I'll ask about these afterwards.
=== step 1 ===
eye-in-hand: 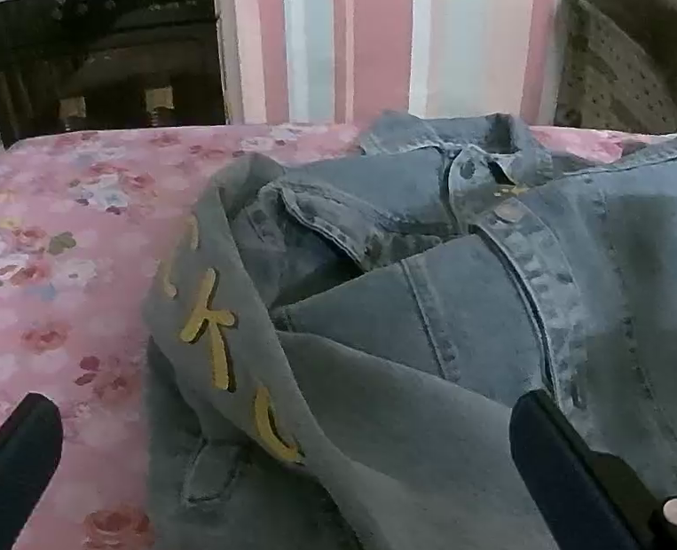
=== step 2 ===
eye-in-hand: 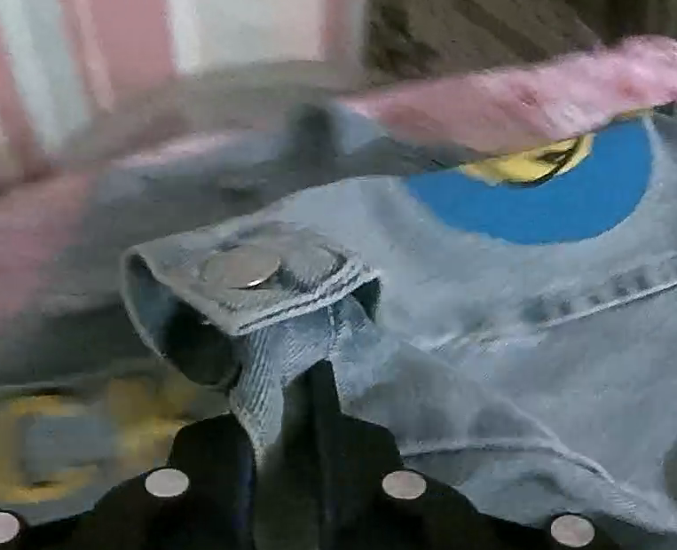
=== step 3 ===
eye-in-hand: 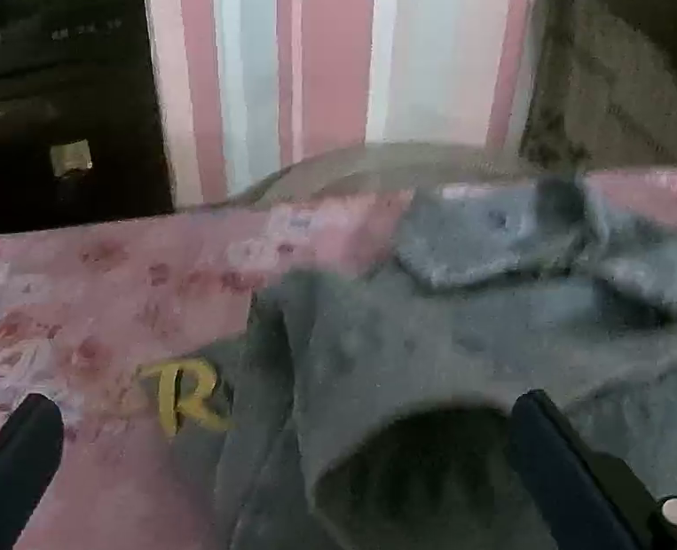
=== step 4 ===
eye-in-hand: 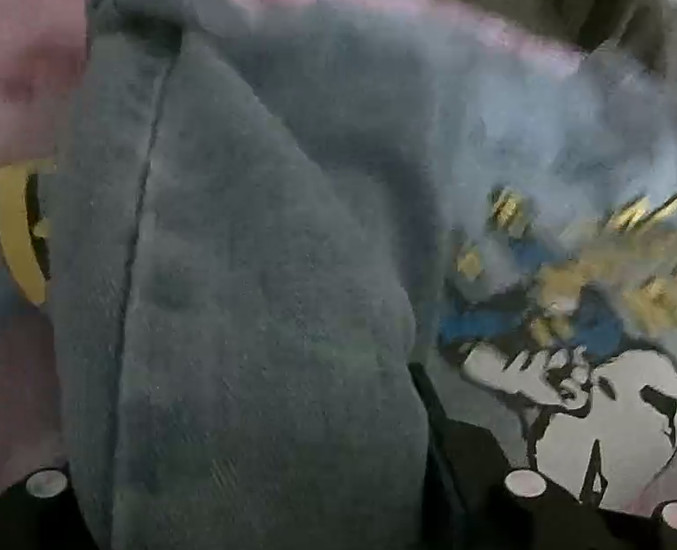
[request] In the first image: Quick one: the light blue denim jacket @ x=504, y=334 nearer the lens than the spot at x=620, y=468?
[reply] No
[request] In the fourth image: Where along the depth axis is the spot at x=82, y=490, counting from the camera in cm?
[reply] 7 centimeters
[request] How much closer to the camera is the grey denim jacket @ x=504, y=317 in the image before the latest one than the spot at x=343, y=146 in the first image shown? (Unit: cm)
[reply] 29 centimeters
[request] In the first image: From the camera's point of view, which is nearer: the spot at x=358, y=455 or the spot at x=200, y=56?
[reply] The spot at x=358, y=455
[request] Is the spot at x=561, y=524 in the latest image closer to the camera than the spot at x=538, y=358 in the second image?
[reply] Yes
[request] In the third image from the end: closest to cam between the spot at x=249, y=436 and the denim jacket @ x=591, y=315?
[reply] The spot at x=249, y=436
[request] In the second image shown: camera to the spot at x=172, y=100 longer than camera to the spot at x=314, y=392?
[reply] Yes
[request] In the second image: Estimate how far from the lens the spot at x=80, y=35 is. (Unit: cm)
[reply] 65 centimeters
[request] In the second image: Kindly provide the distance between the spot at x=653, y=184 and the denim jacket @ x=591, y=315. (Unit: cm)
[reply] 6 centimeters
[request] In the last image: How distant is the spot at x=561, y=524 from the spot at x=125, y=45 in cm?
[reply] 14 centimeters
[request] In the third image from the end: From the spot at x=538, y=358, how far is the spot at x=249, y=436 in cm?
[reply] 11 centimeters
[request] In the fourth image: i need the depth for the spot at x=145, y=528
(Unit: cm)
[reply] 7 centimeters
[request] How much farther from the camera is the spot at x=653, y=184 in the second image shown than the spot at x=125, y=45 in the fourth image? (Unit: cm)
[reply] 7 centimeters
